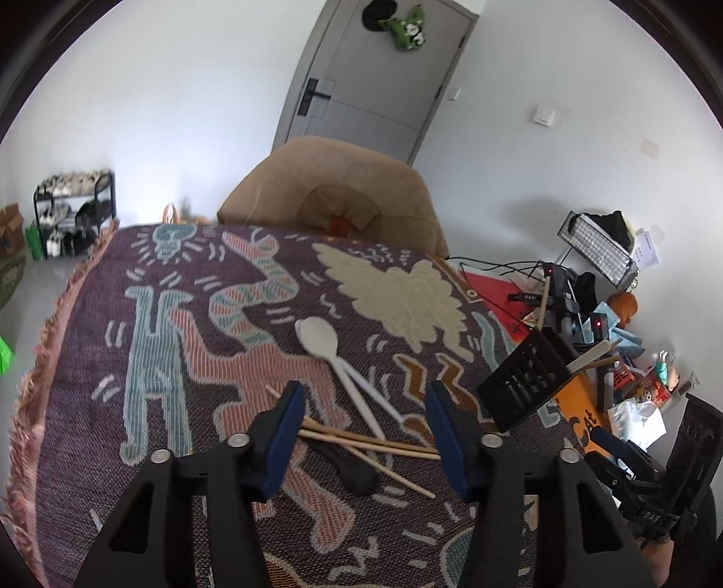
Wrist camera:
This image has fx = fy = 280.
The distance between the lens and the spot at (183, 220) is 143.1 centimeters.
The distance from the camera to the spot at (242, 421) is 21.6 centimeters.
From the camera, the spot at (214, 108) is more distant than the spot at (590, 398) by 59.0 centimeters.
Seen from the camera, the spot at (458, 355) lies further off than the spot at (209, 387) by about 16.2 centimeters.
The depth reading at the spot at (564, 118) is 66.1 centimeters.
